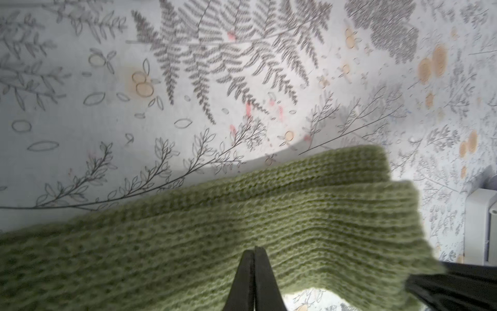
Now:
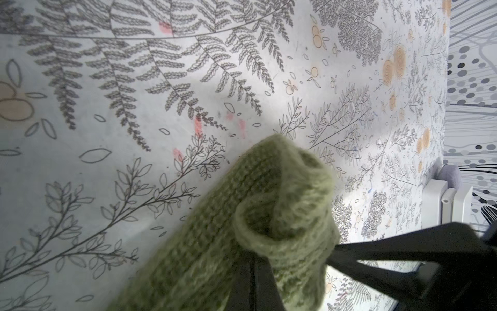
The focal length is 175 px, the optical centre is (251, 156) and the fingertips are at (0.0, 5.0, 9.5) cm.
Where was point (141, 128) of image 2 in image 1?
[211, 107]
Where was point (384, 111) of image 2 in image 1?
[418, 109]
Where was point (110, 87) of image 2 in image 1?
[194, 78]
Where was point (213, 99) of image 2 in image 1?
[260, 89]
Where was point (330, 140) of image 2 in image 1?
[359, 132]
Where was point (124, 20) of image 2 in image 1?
[206, 32]
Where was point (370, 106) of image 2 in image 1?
[402, 103]
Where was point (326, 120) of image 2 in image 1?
[355, 113]
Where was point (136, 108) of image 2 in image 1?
[209, 93]
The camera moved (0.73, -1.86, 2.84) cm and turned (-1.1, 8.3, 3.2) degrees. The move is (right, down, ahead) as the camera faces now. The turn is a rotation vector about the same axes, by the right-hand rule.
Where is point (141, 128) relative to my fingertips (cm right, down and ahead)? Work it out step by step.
Match in image 1: (211, 107)
Lens distortion: small
Corrected for the turn = (211, 107) rotated by (1.1, -8.3, -3.2) degrees = (180, 104)
Disparity in x = 180 - 141 = 39 px
Pixels from centre = 180 - 251 = -71 px
Depth = (focal length * move right - pixels from centre * move ahead) / disparity = (175 * 0.73 - (-71) * 2.84) / 39 = (127.75 - (-201.64)) / 39 = 329.39 / 39 = 8.4 cm
Right of the camera ~ -5.3 cm
Down from the camera ~ -1.2 cm
Offset = (right, down, depth) - fingertips = (-5.3, -1.2, 8.4) - (0.0, 5.0, 9.5) = (-5.3, -6.2, -1.1) cm
Between the fingers? no
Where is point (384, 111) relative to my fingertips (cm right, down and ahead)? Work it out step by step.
Match in image 1: (418, 109)
Lens distortion: small, but non-square pixels can throw off triangulation
Estimated depth ~ 22.7 cm
Right of the camera ~ 17.2 cm
Down from the camera ~ -5.5 cm
Offset = (right, down, depth) - fingertips = (17.2, -5.5, 22.7) - (0.0, 5.0, 9.5) = (17.2, -10.5, 13.2) cm
Between the fingers? no
